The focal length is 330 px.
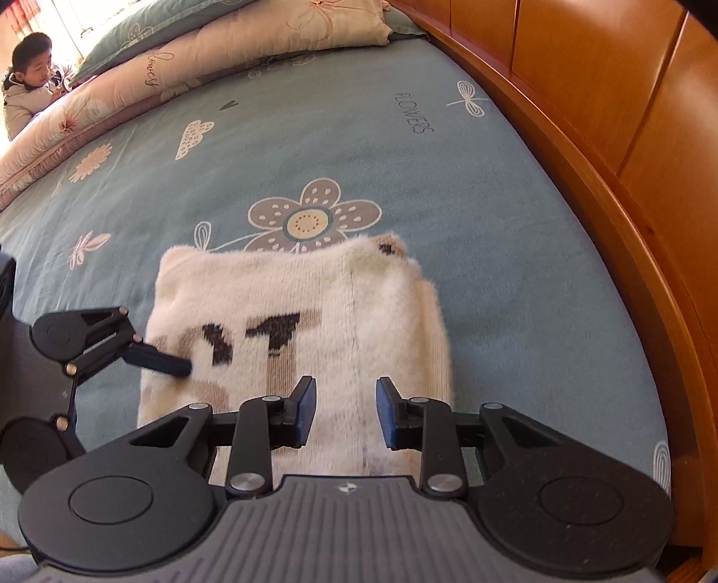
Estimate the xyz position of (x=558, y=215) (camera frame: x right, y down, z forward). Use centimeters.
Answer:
(23.6, -10.6, 31.3)

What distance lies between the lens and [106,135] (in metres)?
0.58

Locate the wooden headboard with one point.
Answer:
(606,135)

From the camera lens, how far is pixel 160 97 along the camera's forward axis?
57.1 cm

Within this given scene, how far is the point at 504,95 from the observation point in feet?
1.36

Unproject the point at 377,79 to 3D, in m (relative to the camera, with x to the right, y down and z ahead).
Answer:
(0.051, -0.416, 0.500)

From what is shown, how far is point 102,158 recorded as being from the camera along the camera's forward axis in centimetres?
56.5

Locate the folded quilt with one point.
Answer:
(135,90)

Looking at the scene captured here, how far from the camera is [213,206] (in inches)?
15.33

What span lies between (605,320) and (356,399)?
254 millimetres

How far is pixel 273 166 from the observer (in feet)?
1.34

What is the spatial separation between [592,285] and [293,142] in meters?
0.42

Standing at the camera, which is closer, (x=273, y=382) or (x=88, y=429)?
(x=273, y=382)

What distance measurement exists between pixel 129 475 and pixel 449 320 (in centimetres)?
26.0

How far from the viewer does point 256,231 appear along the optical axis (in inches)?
14.09

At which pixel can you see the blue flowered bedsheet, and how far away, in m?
(314, 148), 0.415 m

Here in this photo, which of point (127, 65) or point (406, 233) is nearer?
point (406, 233)

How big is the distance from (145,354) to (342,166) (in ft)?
1.02

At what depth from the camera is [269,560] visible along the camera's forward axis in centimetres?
3.8

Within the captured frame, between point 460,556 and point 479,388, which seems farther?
point 479,388
